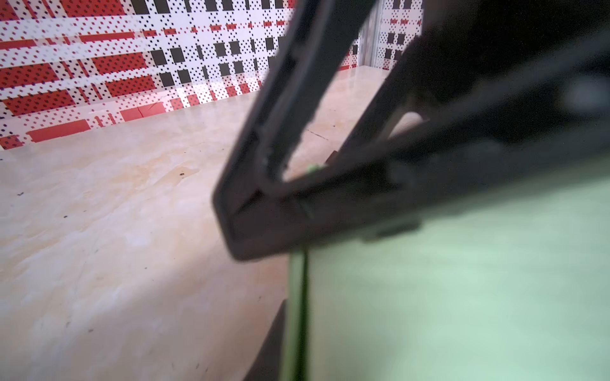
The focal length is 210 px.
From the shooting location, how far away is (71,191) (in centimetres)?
20.9

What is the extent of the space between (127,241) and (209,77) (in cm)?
37.7

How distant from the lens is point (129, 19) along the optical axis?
0.334 metres

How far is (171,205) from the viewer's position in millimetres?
192

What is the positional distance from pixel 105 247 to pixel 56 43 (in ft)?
1.111

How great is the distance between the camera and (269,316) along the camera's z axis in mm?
122

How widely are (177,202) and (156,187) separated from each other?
0.038 m

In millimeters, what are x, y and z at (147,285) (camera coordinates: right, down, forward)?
(-103, 58, 137)

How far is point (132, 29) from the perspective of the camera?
34.1 cm

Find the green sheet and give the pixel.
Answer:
(462, 297)

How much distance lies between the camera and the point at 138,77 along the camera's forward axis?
37.3 cm

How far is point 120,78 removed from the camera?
360 mm

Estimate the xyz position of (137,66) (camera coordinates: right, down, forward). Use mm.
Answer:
(-293, -193, 365)

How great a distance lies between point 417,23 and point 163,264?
65.4 cm

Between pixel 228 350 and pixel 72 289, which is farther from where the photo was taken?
pixel 72 289

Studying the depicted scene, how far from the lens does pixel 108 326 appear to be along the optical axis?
0.392ft

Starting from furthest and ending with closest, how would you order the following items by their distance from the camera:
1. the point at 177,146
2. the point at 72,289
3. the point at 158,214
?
the point at 177,146 > the point at 158,214 > the point at 72,289

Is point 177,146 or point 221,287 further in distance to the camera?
point 177,146
